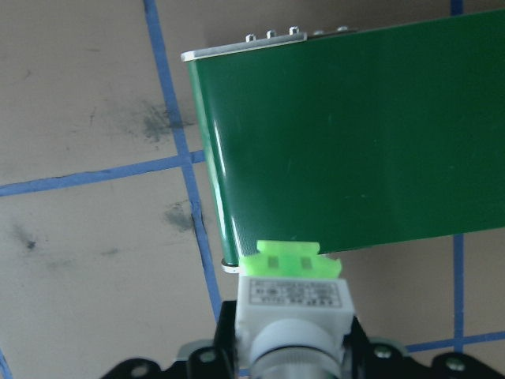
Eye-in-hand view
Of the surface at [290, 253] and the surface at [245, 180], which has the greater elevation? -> the surface at [290, 253]
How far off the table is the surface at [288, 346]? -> about 23.4 centimetres
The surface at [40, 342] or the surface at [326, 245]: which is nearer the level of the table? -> the surface at [40, 342]
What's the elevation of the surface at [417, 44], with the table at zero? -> about 6.7 centimetres
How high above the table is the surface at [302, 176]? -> about 6.9 centimetres
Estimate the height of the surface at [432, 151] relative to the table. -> about 6.8 centimetres
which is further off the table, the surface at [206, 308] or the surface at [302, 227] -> the surface at [302, 227]
